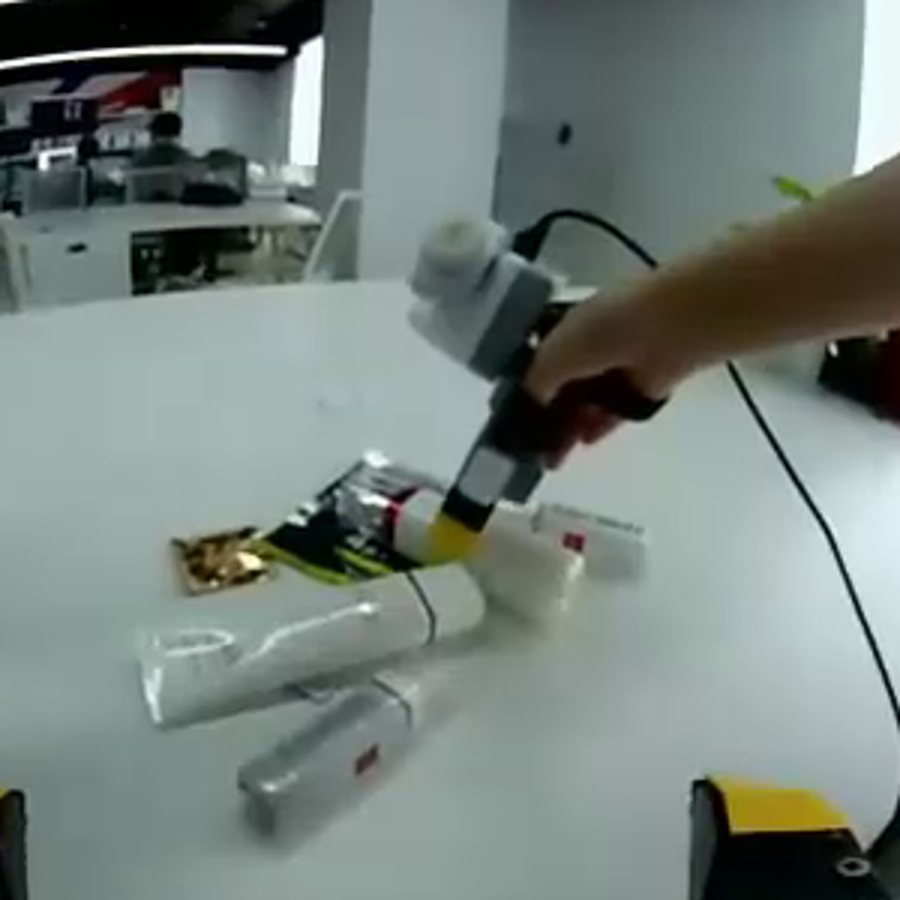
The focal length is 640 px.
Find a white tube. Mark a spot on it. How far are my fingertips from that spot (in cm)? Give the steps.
Where the fingertips would meet: pixel (344, 744), depth: about 12.4 cm
White tube: pixel (262, 643), depth: about 33.2 cm
Ahead = object depth - fingertip depth = 33.2 - 12.4 = 20.8 cm
Right of the fingertips: about -4.8 cm
Down from the fingertips: about 2.7 cm
Distance = sqrt(ahead^2 + right^2 + down^2) = sqrt(20.8^2 + (-4.8)^2 + 2.7^2) = 21.5 cm
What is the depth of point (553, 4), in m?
2.763
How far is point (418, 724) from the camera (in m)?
0.304
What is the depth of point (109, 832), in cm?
23.7
